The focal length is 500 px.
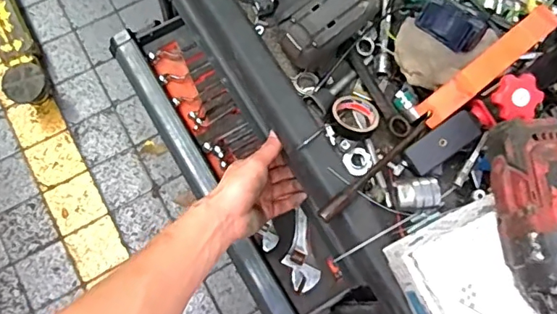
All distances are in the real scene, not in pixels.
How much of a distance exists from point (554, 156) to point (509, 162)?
0.035 m

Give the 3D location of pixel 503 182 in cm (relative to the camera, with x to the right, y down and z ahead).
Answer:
(20.1, 2.3, 46.1)

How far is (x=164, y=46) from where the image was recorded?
881mm

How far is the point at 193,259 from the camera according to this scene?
1.738 ft

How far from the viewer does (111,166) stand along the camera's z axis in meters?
1.543

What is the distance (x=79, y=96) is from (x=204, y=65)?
902 mm

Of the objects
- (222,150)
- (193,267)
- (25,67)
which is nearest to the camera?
(193,267)

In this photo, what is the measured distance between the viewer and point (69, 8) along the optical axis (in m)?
1.683

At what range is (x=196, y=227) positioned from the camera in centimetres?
54.8

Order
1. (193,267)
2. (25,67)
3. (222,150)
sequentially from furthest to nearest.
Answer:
(25,67), (222,150), (193,267)

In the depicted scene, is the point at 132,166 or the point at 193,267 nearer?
the point at 193,267

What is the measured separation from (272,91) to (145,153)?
1053 millimetres

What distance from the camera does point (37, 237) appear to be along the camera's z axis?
1.469m

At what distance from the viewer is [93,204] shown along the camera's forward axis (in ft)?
4.960

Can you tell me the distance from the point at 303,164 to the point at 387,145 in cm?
10.6

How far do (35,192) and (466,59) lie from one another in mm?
1344

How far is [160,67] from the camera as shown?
87.6 centimetres

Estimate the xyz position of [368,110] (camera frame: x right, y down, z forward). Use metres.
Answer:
(0.105, -0.055, 0.596)

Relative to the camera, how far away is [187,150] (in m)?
0.806

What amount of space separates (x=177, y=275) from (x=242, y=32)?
0.293 meters

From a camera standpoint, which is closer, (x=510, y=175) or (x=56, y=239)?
(x=510, y=175)

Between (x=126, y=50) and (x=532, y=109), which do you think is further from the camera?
(x=126, y=50)

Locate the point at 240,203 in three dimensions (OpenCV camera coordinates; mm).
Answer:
(-45, 54, 587)
